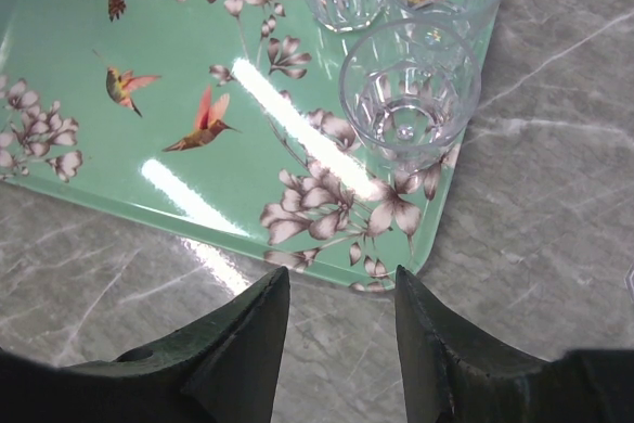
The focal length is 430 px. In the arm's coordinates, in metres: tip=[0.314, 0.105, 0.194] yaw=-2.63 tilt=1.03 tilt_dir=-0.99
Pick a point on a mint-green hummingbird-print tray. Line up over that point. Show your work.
Mint-green hummingbird-print tray: at (169, 99)
Going straight down, the gripper lands at: (376, 286)
Error right in the picture ~ -0.179 m
Error up in the picture ~ 0.160 m
Picture right, in the arm's axes = (cos(yaw), sin(yaw)) = (cos(-2.63), sin(-2.63)) = (-0.872, -0.490)
Picture up, in the arm's axes = (-sin(yaw), cos(yaw)) = (0.490, -0.872)
Move = error right * picture right + error up * picture up = -0.179 * (-0.872, -0.490) + 0.160 * (0.490, -0.872) = (0.234, -0.052) m
Goal = tip + move = (0.314, 0.105) + (0.234, -0.052) = (0.548, 0.053) m
Distance to move = sqrt(0.234**2 + (-0.052)**2) = 0.240 m
Already lined up (within 0.02 m)? 0.240 >= 0.02, so no
